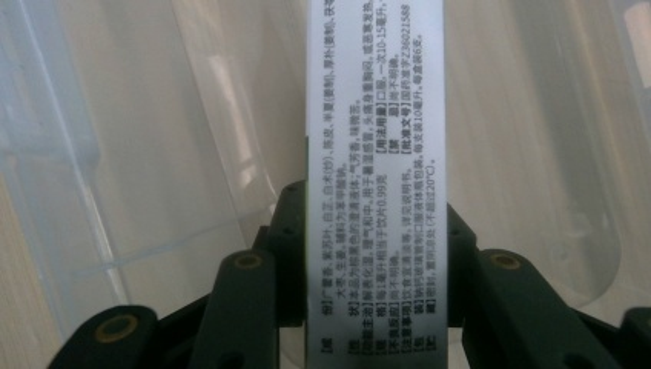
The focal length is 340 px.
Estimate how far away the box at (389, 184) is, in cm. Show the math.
Physical size ≈ 3.0 cm
Endpoints: (307, 184), (446, 184)
Size in the image = 446 − 307 = 139 px
Depth = focal length × physical size / size in the image = 340 × 3.0 / 139 = 7.3 cm
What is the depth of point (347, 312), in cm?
6.9
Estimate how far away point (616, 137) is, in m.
0.163
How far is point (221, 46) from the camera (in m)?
0.163
